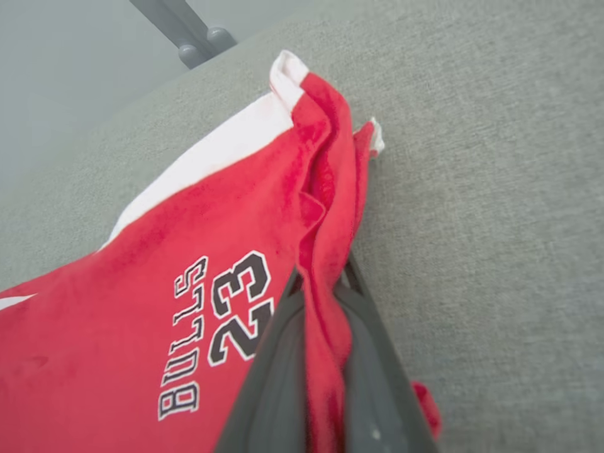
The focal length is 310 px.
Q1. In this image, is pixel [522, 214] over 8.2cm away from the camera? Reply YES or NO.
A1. YES

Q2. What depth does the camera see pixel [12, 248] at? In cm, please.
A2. 31.3

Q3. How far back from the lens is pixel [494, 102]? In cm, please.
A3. 13.7

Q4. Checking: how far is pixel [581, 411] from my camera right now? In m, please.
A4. 0.092

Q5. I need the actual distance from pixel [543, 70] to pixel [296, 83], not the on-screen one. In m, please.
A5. 0.111

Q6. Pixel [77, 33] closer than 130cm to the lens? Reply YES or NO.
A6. YES

